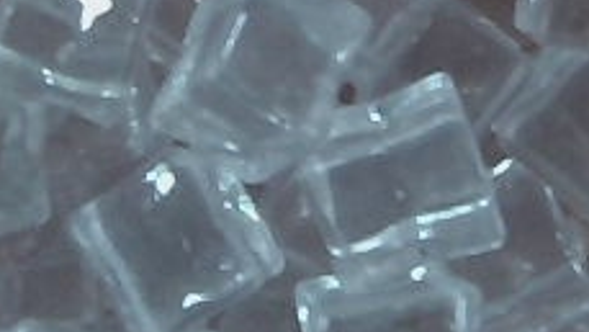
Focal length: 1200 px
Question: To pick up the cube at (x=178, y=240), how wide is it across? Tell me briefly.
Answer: The true width of the cube at (x=178, y=240) is 2.4 centimeters.

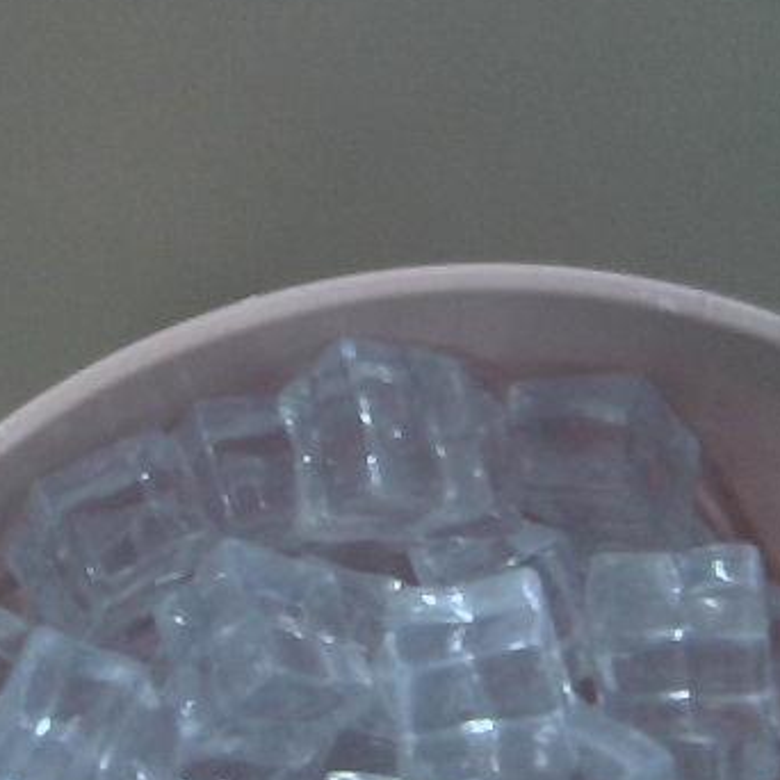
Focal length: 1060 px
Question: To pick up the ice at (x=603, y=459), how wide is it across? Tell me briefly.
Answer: The true width of the ice at (x=603, y=459) is 2.9 centimeters.

